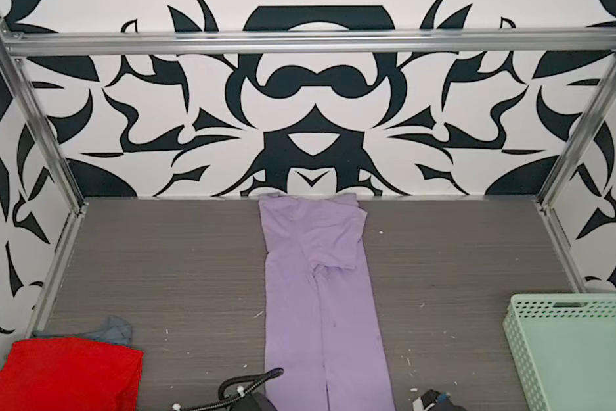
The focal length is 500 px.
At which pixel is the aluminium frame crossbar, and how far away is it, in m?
(605, 38), 0.982 m
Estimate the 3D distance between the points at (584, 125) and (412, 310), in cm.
55.8
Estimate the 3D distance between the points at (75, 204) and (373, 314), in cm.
79.3
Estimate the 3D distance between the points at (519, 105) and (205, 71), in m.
0.681
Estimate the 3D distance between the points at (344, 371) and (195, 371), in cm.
28.4
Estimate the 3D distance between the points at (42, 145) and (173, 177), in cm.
29.7
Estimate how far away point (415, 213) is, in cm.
124.9
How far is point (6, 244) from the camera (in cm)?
100.2
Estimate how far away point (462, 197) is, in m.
1.274
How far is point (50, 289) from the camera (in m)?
1.131
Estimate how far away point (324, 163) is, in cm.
119.5
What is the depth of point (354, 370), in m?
0.947
